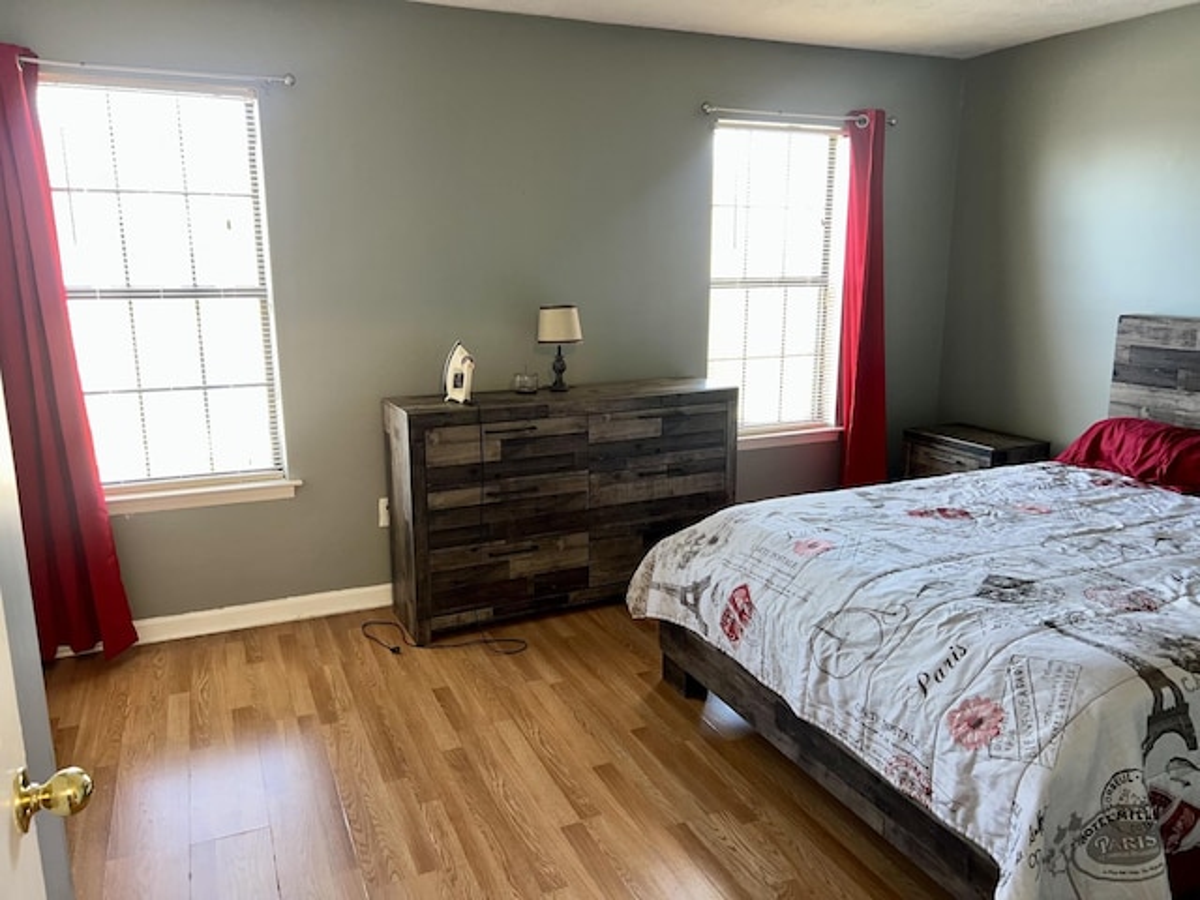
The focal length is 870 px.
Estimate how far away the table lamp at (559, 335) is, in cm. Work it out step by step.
Edge pixels: (557, 305), (563, 390)
Actual size parallel to the image plane ≈ 36.3 cm
Size in pixels = √((563 - 557)² + (390 - 305)²) = 85 px
Depth = focal length × actual size / size in pixels = 870 × 36.3 / 85 = 371.5 cm
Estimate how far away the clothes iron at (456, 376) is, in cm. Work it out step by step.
Edge pixels: (462, 343), (455, 403)
Actual size parallel to the image plane ≈ 24.5 cm
Size in pixels = √((462 - 455)² + (403 - 343)²) = 60 px
Depth = focal length × actual size / size in pixels = 870 × 24.5 / 60 = 355.2 cm
